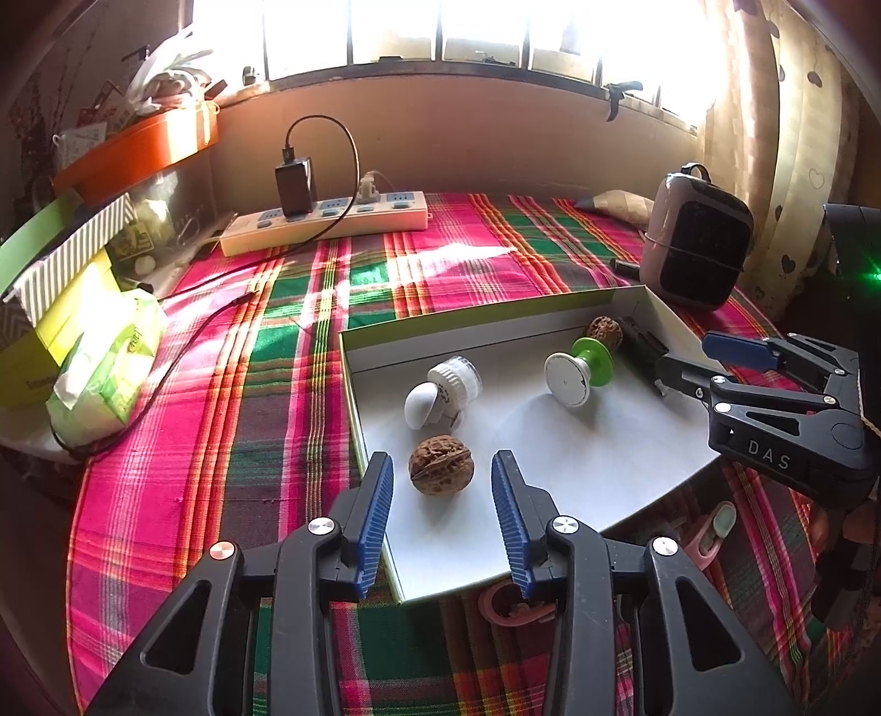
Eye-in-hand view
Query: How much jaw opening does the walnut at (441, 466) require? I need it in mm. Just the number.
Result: 29
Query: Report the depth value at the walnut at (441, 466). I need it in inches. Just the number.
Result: 5.7
